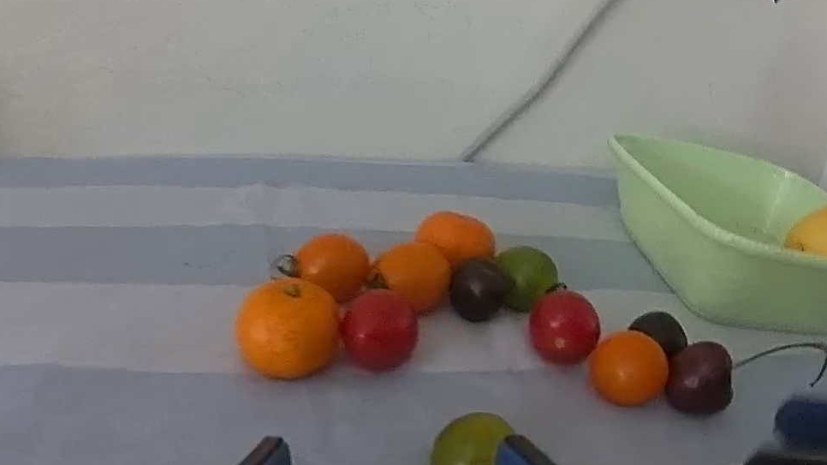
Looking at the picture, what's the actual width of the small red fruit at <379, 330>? ~2.8 cm
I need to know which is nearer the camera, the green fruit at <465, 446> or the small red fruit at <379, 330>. The green fruit
